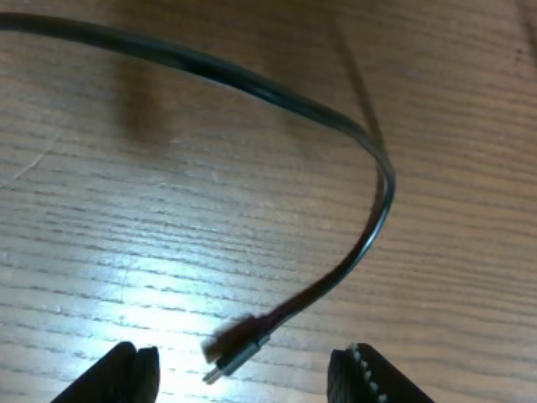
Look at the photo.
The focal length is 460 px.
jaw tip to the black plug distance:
7.3 centimeters.
